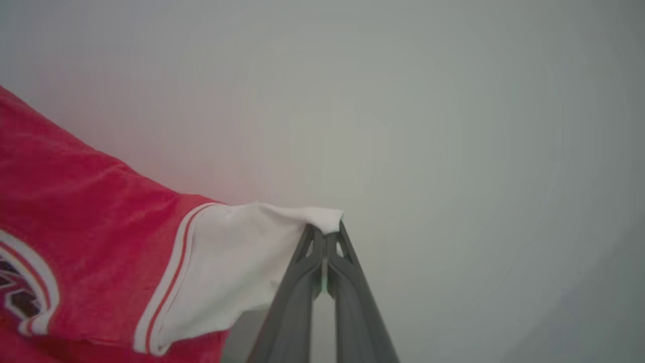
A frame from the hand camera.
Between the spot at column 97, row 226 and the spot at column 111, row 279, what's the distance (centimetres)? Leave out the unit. 3.9
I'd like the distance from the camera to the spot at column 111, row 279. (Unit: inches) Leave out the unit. 6.7
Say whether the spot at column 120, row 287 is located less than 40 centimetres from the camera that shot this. yes
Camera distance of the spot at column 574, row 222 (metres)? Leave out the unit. 0.206
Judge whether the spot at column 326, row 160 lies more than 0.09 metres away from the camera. yes
